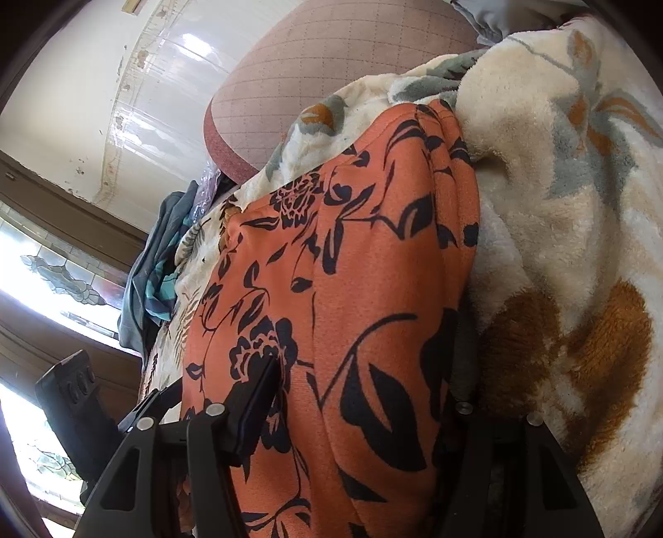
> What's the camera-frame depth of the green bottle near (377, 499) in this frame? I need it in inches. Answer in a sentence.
I don't see a green bottle.
